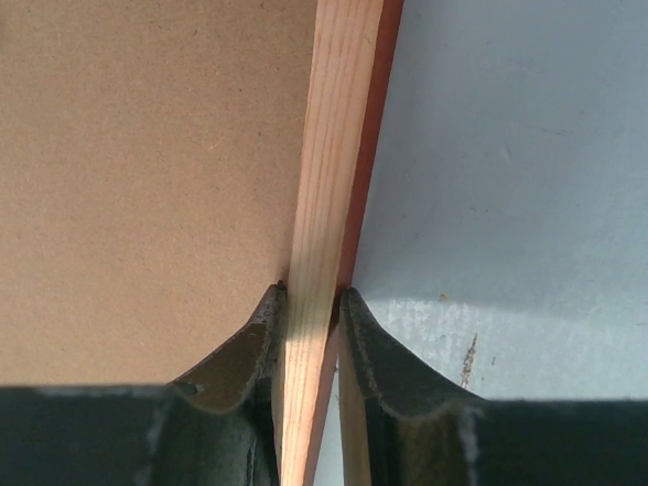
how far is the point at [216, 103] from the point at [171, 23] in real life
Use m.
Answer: About 0.02 m
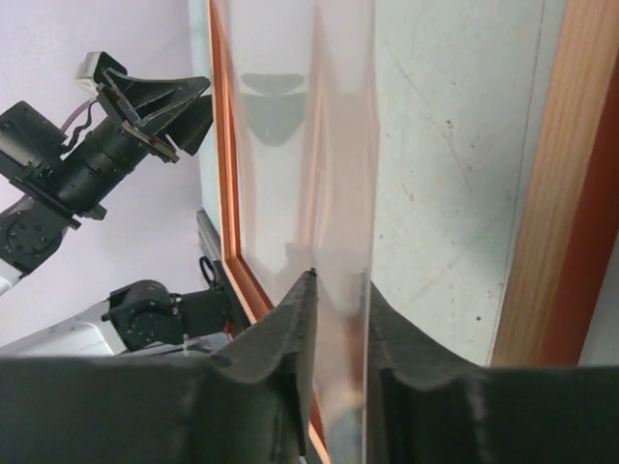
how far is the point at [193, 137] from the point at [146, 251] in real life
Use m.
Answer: About 0.44 m
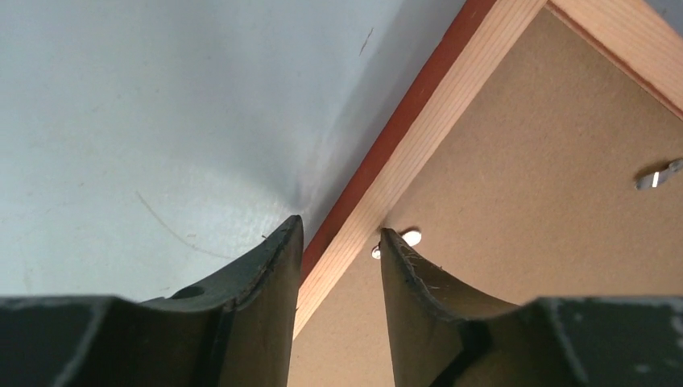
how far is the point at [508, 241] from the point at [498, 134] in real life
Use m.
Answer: About 0.06 m
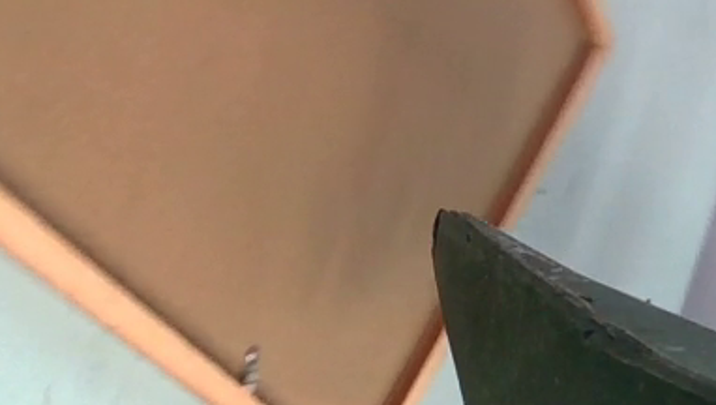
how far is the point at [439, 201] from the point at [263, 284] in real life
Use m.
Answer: About 0.14 m
